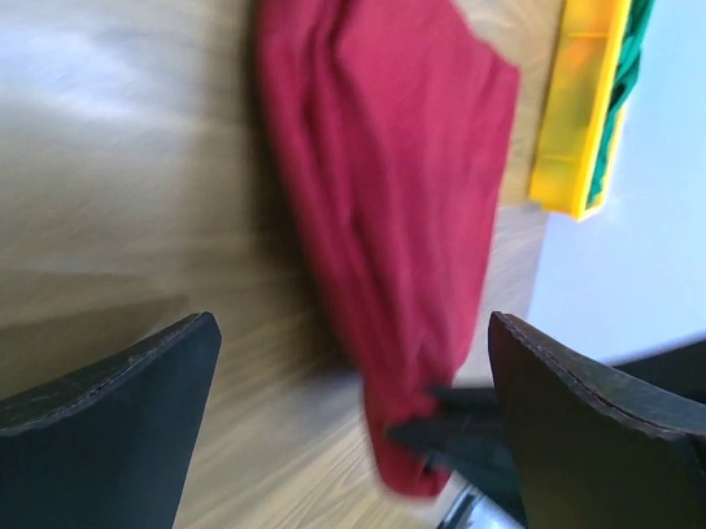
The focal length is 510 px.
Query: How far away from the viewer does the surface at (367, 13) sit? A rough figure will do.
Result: 18 cm
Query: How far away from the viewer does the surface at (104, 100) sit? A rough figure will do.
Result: 12 cm
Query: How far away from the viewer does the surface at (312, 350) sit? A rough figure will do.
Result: 23 cm
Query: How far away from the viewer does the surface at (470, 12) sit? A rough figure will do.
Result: 30 cm
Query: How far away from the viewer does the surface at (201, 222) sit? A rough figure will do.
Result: 16 cm
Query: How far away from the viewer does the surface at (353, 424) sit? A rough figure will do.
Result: 29 cm
